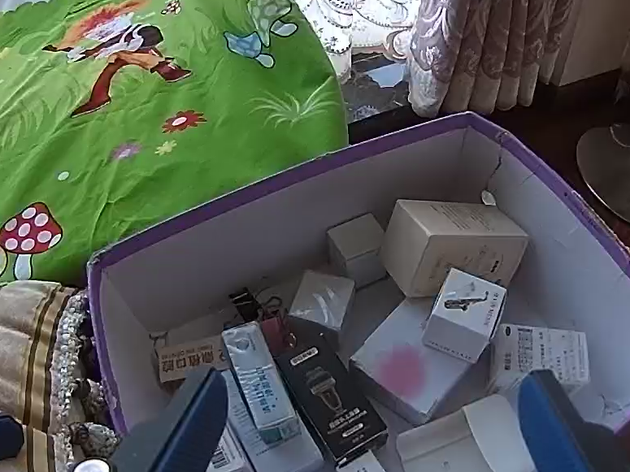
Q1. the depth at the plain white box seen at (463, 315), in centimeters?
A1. Approximately 30.5 centimeters.

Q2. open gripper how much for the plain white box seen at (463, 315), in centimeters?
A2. Approximately 4.2 centimeters.

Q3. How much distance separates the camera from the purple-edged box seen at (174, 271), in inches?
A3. Approximately 12.9 inches.

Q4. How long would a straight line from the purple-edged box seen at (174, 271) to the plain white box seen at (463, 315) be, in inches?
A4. Approximately 7.7 inches.

